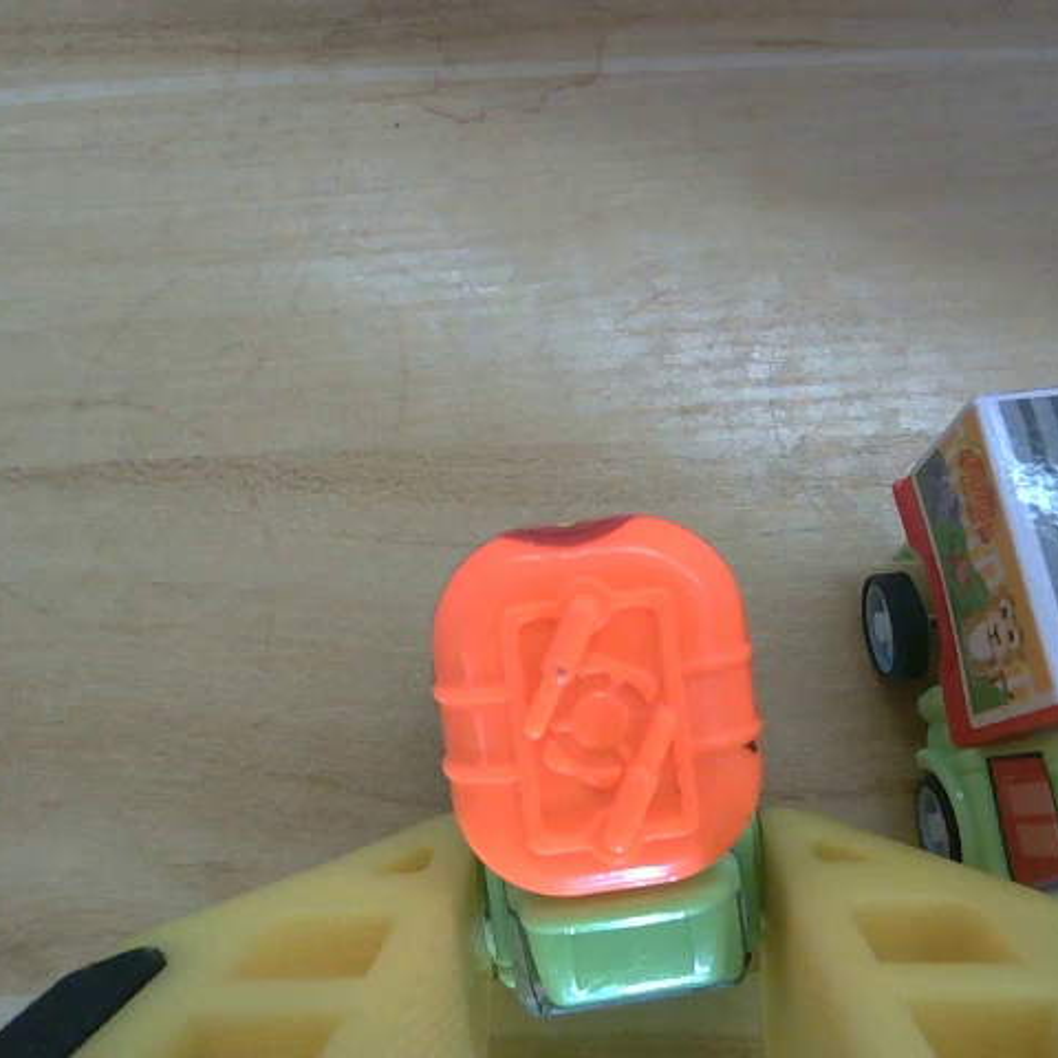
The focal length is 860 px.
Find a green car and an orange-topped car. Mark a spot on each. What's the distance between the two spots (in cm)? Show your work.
Green car: at (574, 953), depth ~ 7.3 cm
Orange-topped car: at (594, 651), depth ~ 6.9 cm
Gap across the image ~ 2.6 cm
Depth gap = 7.3 - 6.9 = 0.4 cm
Distance = sqrt(gap across the image**2 + depth gap**2) = sqrt(2.6**2 + 0.4**2) = 2.6 cm
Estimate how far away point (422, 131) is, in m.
0.138
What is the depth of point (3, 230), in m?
0.133
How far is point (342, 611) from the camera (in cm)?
11.1
